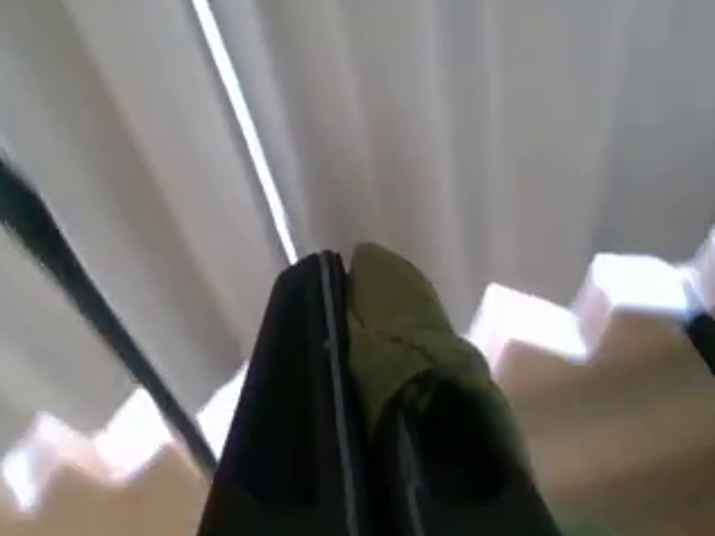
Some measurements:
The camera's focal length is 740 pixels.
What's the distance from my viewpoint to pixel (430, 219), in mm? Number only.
964
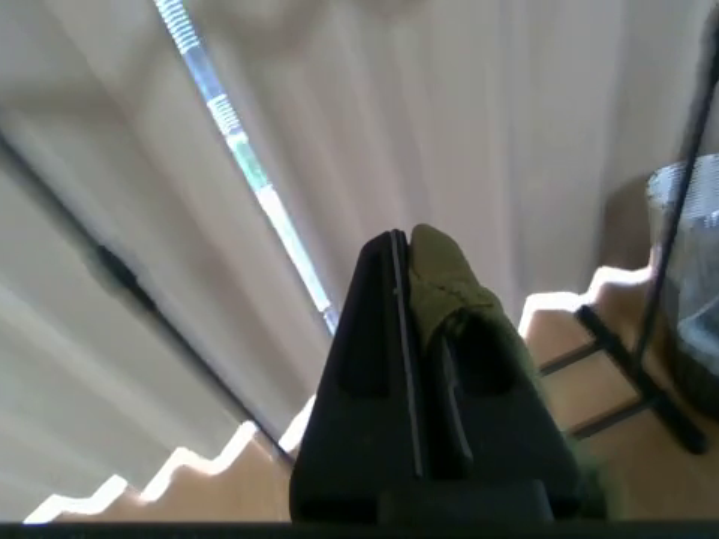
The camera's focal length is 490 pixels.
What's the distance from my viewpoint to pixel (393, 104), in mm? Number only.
716
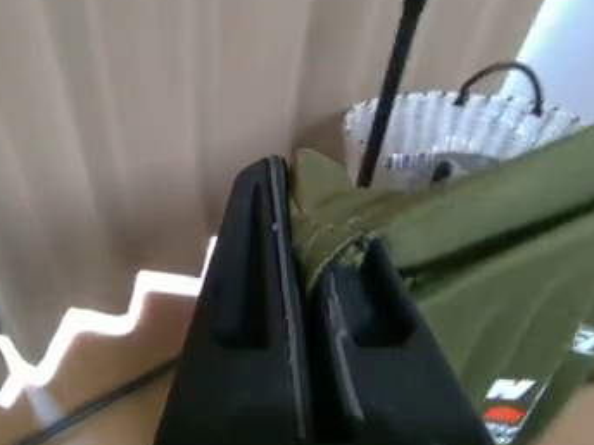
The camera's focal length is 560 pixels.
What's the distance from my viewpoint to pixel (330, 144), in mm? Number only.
1108
